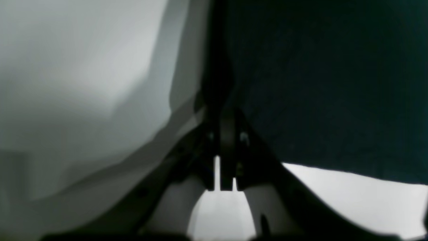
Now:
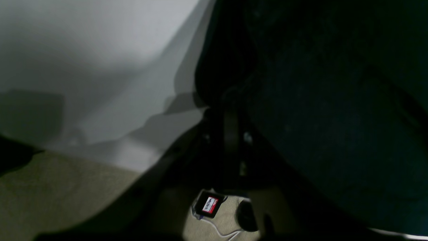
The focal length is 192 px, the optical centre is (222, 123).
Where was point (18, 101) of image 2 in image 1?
out of view
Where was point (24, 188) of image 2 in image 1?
out of view
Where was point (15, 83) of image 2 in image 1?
out of view
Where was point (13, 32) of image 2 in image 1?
out of view
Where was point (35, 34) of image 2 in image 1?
out of view
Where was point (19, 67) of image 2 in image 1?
out of view
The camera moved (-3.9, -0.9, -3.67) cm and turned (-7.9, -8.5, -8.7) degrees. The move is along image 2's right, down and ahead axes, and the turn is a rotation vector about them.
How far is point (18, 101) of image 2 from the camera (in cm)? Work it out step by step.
Match in image 1: out of view, so can't triangulate
Estimated depth ≈ 10.7 cm
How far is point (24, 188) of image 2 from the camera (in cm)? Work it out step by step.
Match in image 1: out of view, so can't triangulate
Estimated depth ≈ 73.0 cm
